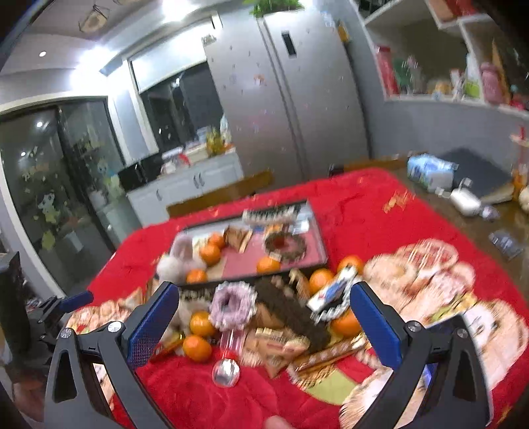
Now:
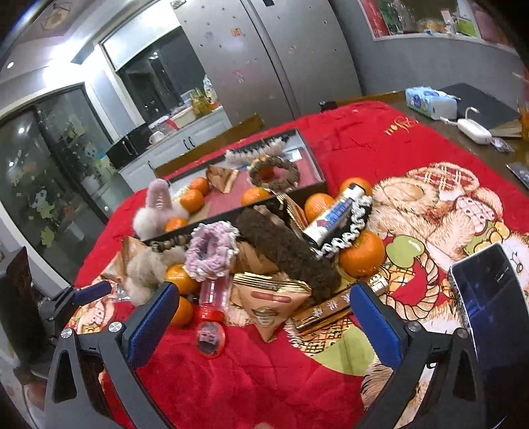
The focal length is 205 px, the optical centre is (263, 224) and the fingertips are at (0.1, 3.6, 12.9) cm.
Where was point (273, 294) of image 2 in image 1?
[282, 346]
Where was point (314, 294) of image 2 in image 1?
[310, 348]
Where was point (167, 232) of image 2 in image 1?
[190, 282]
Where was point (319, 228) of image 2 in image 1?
[319, 300]
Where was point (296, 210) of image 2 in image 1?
[302, 284]
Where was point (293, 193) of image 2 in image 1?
[301, 269]
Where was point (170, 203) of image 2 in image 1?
[191, 255]
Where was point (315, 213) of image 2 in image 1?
[317, 287]
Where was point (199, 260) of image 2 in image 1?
[223, 314]
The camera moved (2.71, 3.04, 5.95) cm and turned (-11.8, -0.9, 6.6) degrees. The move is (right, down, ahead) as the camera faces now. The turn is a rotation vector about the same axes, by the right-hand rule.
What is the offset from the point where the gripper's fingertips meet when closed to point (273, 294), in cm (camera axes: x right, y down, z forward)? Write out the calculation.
In image 1: (282, 346)
Lens distortion: too large to triangulate
Depth ≈ 14.5 cm
Right of the camera ≈ 0.7 cm
Down from the camera ≈ 5.2 cm
Offset = (right, down, depth) - fingertips = (0.7, 5.2, 14.5) - (0.1, 3.6, 12.9) = (0.6, 1.6, 1.6) cm
Between the fingers? no
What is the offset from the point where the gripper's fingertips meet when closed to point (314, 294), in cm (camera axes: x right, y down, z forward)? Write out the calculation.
In image 1: (310, 348)
Lens distortion: too large to triangulate
Depth ≈ 14.7 cm
Right of the camera ≈ 3.9 cm
Down from the camera ≈ 5.4 cm
Offset = (right, down, depth) - fingertips = (3.9, 5.4, 14.7) - (0.1, 3.6, 12.9) = (3.8, 1.8, 1.8) cm
Between the fingers? no
